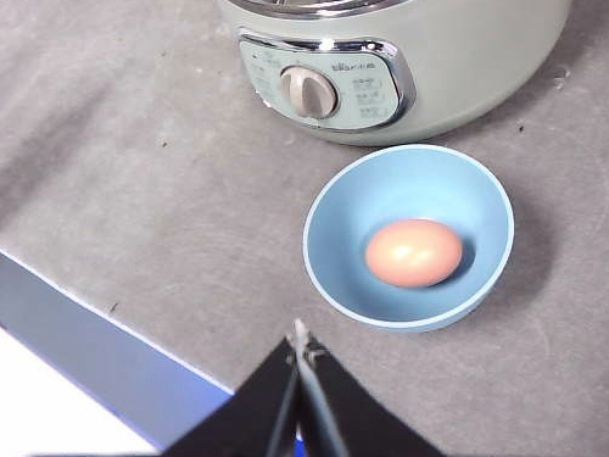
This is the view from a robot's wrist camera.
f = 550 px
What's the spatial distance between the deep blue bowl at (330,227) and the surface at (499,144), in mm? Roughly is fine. 140 millimetres
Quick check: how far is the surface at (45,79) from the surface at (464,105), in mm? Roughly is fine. 471 millimetres
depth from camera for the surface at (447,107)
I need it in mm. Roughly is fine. 361 millimetres
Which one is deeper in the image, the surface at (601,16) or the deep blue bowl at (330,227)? the surface at (601,16)
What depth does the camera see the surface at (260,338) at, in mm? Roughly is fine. 373 millimetres
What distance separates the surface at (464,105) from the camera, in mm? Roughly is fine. 363 millimetres
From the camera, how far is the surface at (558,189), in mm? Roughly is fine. 361 millimetres
